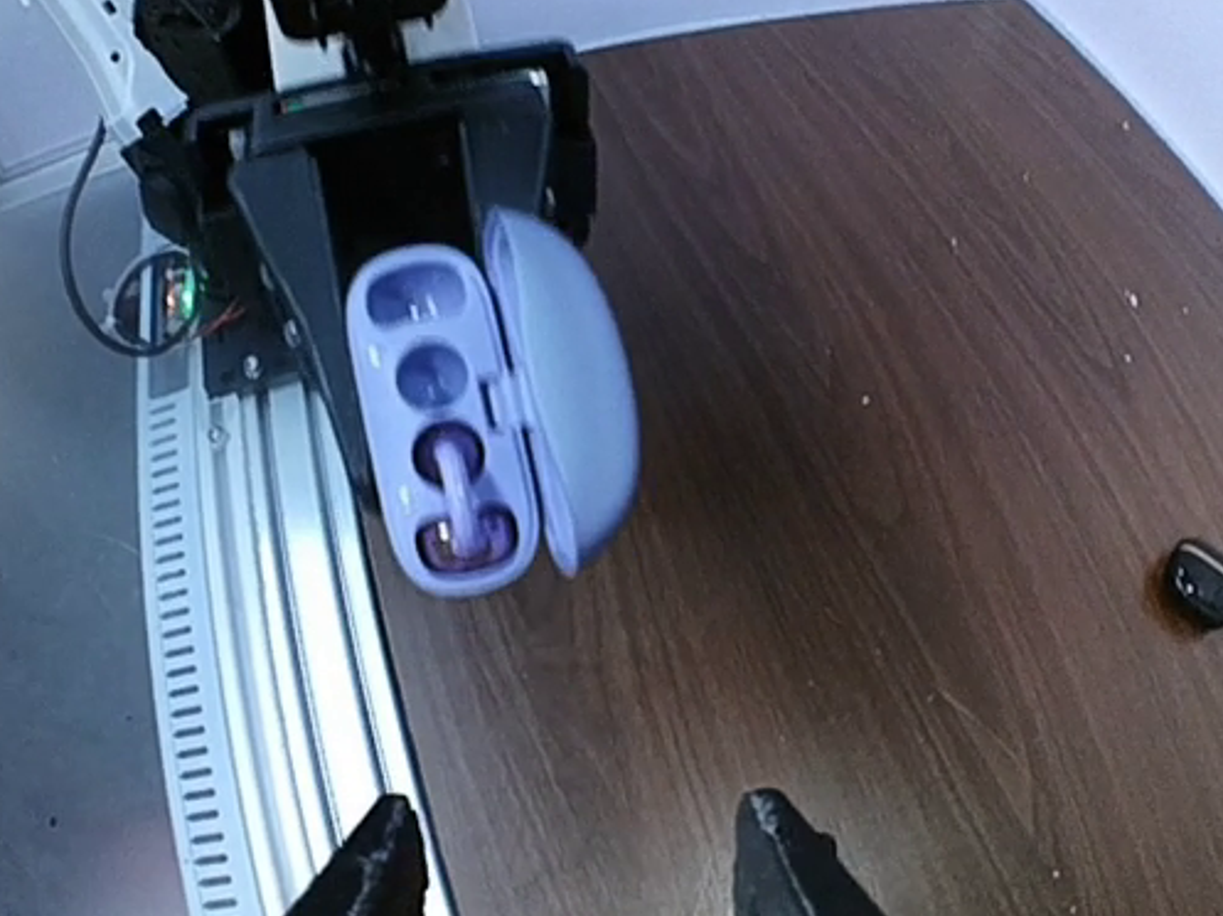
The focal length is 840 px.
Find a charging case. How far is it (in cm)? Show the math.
Location: (436, 358)
Edge pixels: (467, 256), (530, 565)
Size in pixels = sqrt((530 - 467)^2 + (565 - 256)^2) = 315 px
Physical size ≈ 5.7 cm
Depth = focal length * physical size / size in pixels = 840 * 5.7 / 315 = 15.2 cm
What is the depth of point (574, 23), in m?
0.683
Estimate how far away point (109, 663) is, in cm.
38.7
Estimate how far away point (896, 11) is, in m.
0.672
